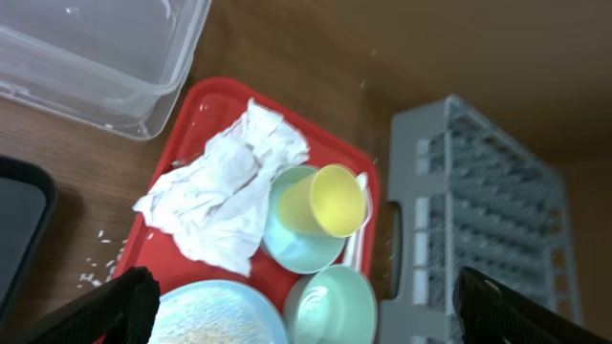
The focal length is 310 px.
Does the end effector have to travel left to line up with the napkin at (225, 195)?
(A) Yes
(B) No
(A)
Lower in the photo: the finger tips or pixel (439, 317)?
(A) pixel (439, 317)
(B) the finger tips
(A)
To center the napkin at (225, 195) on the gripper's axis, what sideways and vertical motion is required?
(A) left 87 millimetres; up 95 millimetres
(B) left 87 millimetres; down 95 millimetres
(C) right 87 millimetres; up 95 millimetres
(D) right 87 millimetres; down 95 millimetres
(B)
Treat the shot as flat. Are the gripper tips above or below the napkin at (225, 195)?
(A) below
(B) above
(A)
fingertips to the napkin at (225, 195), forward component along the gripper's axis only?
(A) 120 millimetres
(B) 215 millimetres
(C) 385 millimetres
(B)
